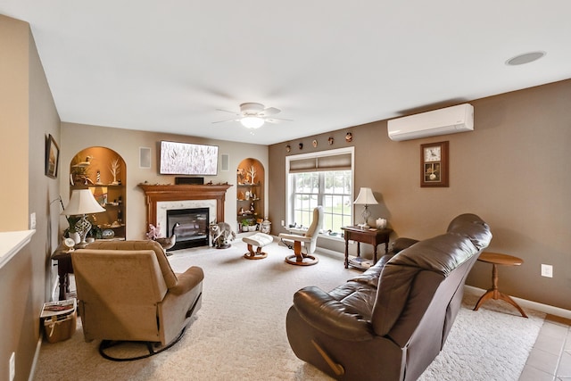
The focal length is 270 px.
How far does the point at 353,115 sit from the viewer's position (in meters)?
4.11

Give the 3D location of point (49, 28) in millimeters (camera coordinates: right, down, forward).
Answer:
(-1608, -1101, 1821)

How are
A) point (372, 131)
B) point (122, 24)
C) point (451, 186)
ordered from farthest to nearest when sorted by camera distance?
1. point (372, 131)
2. point (451, 186)
3. point (122, 24)

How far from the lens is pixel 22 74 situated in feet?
5.57

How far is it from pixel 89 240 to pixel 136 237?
1817mm

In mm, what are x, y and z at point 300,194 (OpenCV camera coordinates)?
(341, 103, 6191)

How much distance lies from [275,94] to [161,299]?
2372mm

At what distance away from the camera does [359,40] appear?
6.48ft

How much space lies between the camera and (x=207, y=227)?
19.7 feet

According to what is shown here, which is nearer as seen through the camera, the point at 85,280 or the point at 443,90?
the point at 85,280

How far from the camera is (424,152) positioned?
384 cm

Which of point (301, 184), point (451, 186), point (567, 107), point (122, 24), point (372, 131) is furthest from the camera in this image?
point (301, 184)

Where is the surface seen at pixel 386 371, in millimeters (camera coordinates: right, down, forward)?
(575, 1028, 1518)

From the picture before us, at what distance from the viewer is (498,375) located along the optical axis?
76.9 inches

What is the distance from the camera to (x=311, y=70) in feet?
8.15

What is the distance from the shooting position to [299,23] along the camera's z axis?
1.78 m

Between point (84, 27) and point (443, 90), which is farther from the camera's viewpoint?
point (443, 90)

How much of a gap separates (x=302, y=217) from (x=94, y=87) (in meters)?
4.45

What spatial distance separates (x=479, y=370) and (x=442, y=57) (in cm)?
247

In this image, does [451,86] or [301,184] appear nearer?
[451,86]

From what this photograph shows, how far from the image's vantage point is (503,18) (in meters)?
1.72

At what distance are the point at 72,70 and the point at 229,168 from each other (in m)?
3.93

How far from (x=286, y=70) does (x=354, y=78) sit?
71 cm
